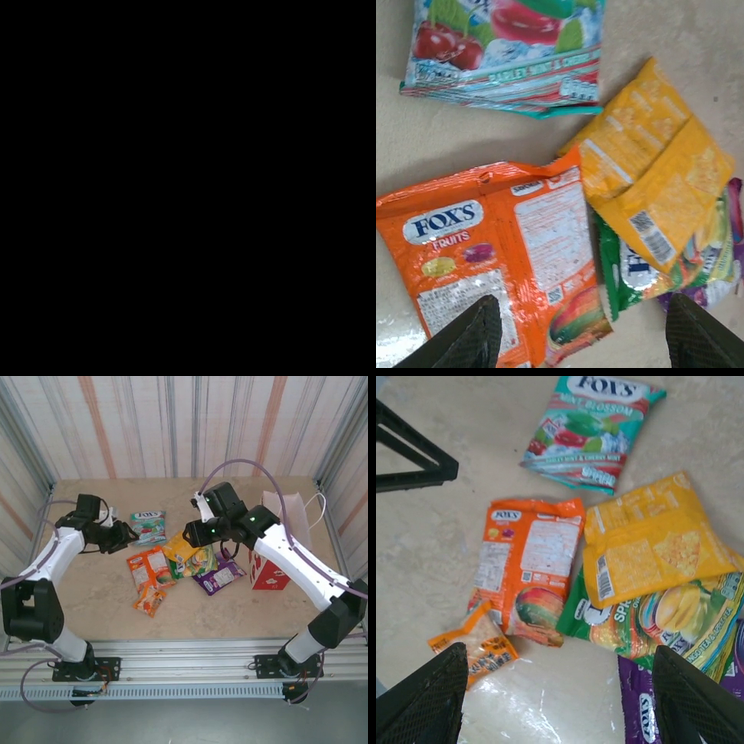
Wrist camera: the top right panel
check: width of the yellow packet at (657, 175) < 20 cm? -> yes
The yellow packet at (657, 175) — depth, in cm? Roughly is fine. -> 25
